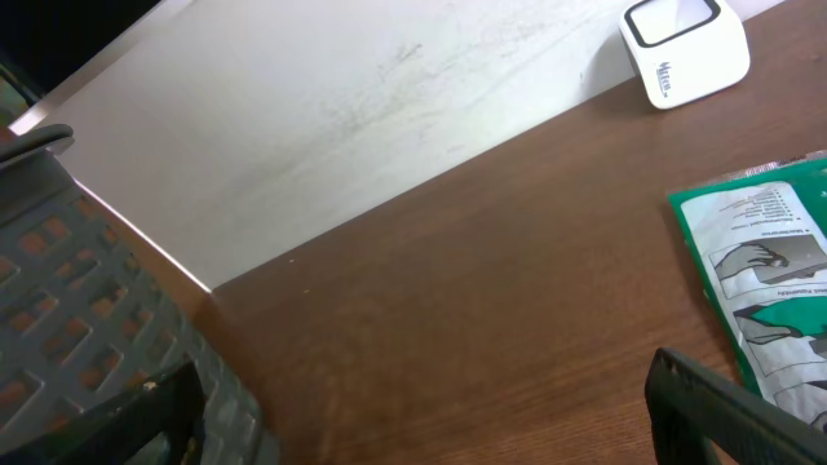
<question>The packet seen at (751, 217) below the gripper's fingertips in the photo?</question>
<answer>No.</answer>
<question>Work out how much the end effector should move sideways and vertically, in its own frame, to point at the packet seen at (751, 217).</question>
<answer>It's 21.4 cm to the right and 3.5 cm down.</answer>
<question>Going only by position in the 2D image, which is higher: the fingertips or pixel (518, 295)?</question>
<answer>Pixel (518, 295) is higher in the 2D image.</answer>
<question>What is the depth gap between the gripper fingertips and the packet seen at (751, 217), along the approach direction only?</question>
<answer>17.1 cm along the approach axis.</answer>
